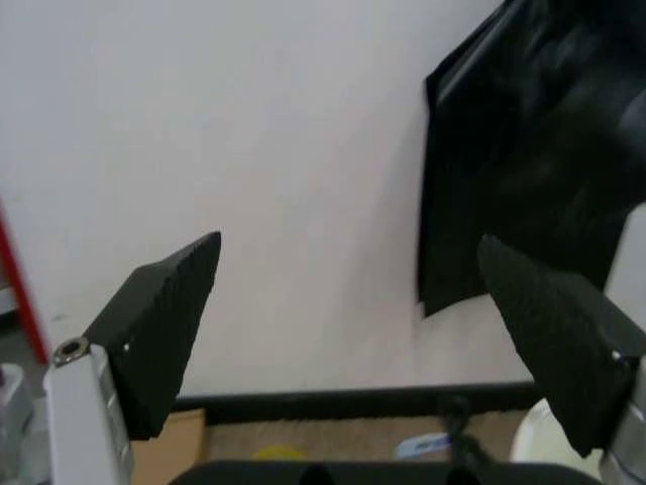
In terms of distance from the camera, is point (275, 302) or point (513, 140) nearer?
point (513, 140)

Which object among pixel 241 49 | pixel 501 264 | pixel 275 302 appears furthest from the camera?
pixel 275 302

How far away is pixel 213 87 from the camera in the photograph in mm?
436

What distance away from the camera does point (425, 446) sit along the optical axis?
1.951 feet

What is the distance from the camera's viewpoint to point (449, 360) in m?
0.611

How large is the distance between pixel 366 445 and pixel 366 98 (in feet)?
1.473

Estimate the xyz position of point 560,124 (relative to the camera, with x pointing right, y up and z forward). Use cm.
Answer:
(31.9, 12.4, 43.8)

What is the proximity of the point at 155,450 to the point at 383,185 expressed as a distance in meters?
0.477

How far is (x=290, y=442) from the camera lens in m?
0.597

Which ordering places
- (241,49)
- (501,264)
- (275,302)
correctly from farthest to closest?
(275,302) > (241,49) > (501,264)

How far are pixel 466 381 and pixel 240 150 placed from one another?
522 millimetres

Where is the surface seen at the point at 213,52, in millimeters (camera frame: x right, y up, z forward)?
(-145, 191, 422)

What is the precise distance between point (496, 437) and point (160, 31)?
73.6cm

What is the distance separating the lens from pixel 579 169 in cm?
45.7

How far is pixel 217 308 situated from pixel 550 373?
521mm

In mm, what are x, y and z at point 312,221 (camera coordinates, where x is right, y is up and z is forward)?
(-18, 29, 505)

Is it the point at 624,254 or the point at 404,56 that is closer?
the point at 404,56

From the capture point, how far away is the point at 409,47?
435 mm

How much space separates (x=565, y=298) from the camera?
0.268 feet

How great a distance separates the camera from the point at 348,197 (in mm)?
497

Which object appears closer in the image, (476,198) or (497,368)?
(476,198)

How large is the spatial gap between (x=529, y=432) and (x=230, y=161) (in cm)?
42.7

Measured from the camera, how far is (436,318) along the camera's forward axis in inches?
22.75
